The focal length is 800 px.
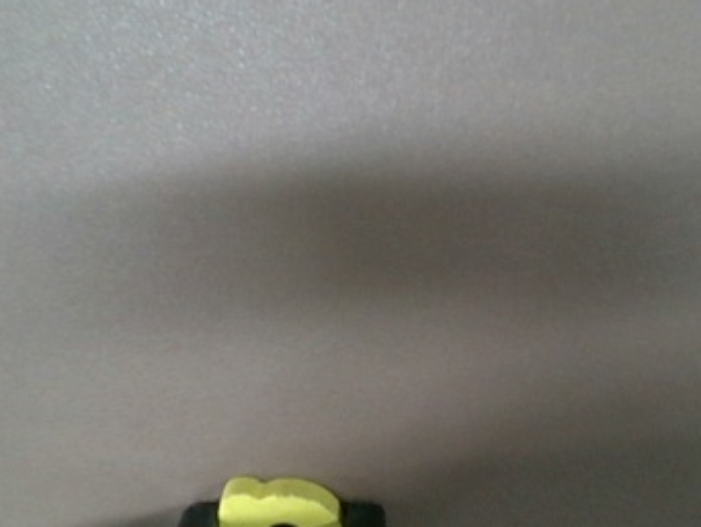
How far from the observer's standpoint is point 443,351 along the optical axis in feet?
0.500

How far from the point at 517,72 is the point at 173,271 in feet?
0.241

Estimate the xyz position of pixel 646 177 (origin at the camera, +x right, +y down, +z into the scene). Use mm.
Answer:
(54, -16, 147)

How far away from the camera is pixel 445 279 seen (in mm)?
150

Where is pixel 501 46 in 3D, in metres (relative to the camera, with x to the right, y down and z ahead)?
(0.027, -0.039, 0.143)

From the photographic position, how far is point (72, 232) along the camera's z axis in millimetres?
149

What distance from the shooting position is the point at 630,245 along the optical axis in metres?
0.149

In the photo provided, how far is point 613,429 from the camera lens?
6.12 inches

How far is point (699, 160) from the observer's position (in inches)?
5.75

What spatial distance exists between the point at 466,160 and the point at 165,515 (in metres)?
0.091

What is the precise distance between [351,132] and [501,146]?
0.027 meters

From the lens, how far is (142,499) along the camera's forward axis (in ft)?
0.518

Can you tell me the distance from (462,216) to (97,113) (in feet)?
0.230

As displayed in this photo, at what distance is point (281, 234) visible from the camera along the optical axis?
149mm

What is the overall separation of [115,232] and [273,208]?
1.19 inches

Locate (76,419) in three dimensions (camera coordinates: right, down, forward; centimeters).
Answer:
(-5.4, 3.1, 15.5)

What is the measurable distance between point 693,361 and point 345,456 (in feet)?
0.227

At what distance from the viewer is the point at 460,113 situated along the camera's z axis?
0.145 metres
